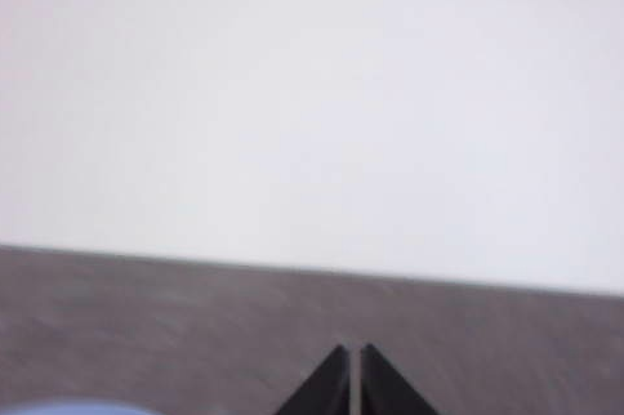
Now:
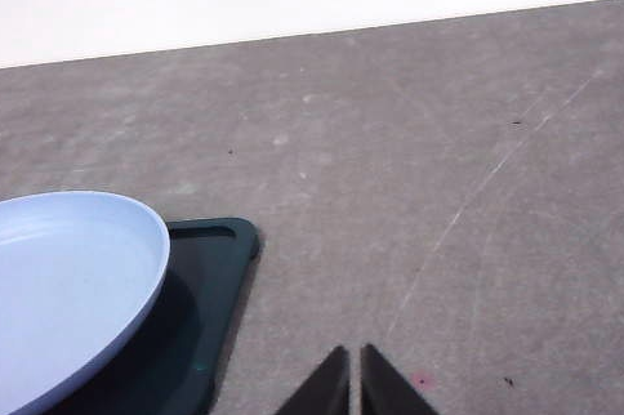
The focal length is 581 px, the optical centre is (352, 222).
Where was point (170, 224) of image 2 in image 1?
out of view
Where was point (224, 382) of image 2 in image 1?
out of view
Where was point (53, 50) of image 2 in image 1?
[124, 246]
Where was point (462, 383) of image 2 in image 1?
out of view
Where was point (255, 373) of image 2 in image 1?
out of view
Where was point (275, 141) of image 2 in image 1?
hidden
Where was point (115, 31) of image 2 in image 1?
[183, 241]
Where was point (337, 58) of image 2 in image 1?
[371, 303]
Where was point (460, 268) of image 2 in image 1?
out of view
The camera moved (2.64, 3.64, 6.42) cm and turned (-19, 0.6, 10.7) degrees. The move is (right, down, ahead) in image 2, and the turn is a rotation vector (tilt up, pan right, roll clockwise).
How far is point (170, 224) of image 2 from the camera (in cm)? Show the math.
Same point in image 1: out of view, so can't triangulate
Estimated depth ≈ 37.4 cm
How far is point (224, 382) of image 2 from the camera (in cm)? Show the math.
Same point in image 1: out of view, so can't triangulate
Estimated depth ≈ 26.9 cm
